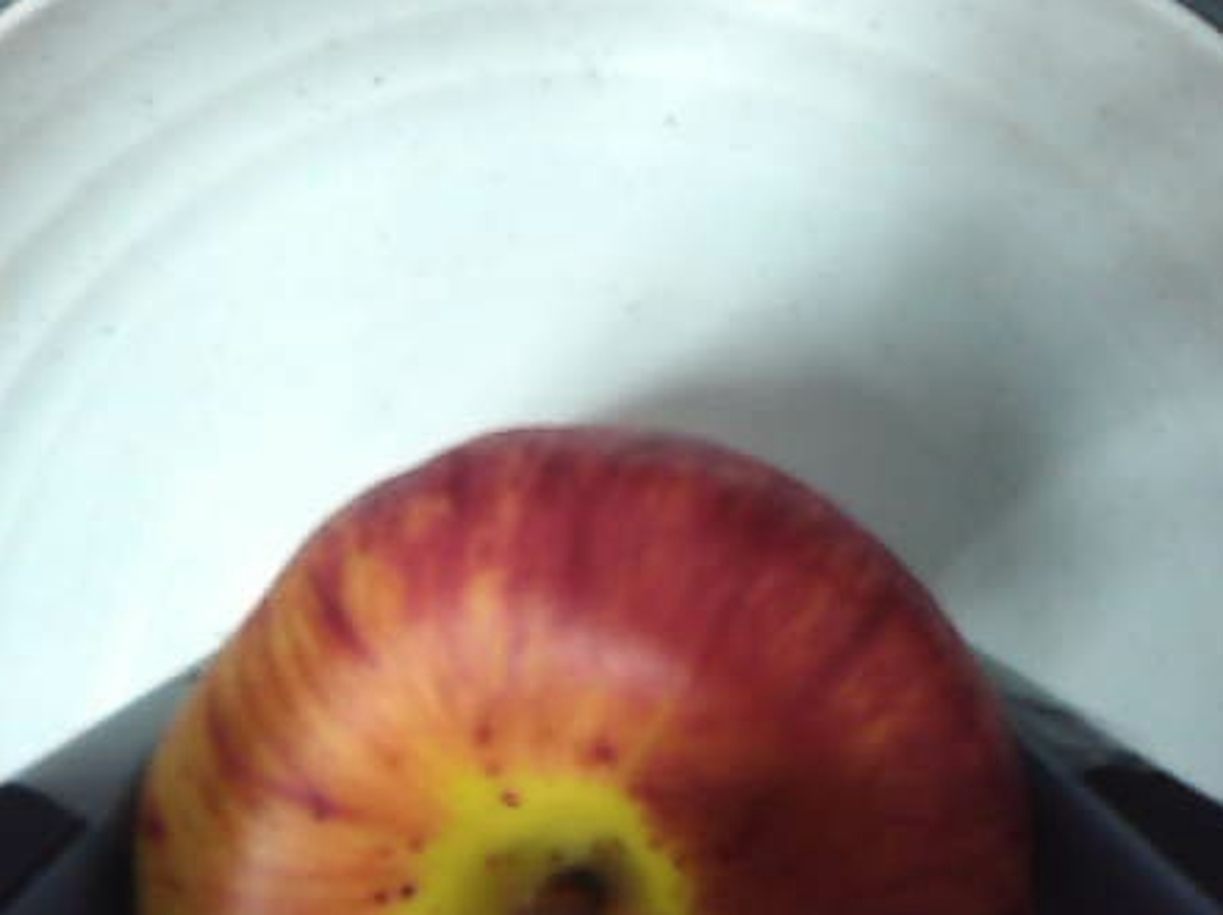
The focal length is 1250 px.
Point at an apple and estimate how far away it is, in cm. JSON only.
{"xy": [589, 711], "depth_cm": 8.0}
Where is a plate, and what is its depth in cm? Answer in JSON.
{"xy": [761, 142], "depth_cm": 13.3}
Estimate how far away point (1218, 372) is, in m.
0.13
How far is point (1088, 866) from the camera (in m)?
0.10
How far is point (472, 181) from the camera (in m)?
0.14
